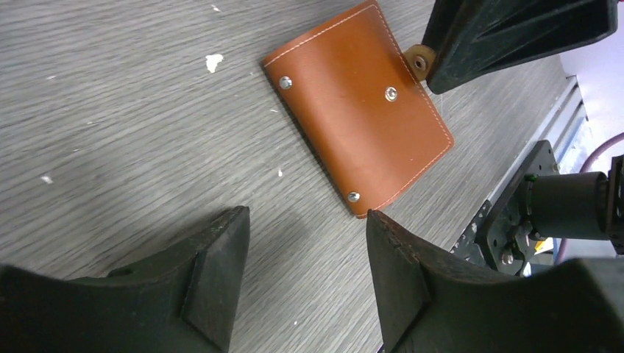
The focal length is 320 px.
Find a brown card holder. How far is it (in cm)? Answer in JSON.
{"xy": [354, 95], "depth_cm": 17.3}
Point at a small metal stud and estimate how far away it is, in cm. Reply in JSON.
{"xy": [285, 81], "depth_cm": 16.1}
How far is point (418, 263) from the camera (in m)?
0.081
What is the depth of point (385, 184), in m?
0.183
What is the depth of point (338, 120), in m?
0.170
